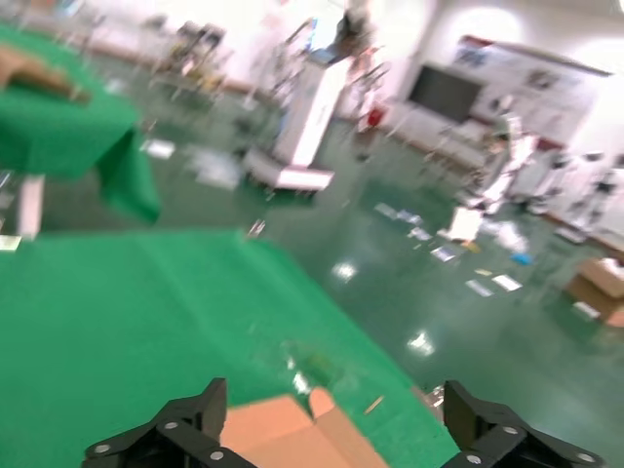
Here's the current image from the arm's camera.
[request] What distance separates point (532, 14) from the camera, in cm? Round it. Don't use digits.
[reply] Five hundred sixty-four centimetres
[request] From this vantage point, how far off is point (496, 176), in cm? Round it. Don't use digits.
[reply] Four hundred eighty-eight centimetres
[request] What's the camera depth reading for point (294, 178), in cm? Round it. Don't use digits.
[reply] Three hundred four centimetres
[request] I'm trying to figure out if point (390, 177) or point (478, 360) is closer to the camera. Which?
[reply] Point (478, 360)
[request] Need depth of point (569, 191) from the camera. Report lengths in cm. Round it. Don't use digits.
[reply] Five hundred thirty-five centimetres
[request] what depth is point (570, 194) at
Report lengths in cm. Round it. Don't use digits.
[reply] Five hundred thirty-four centimetres
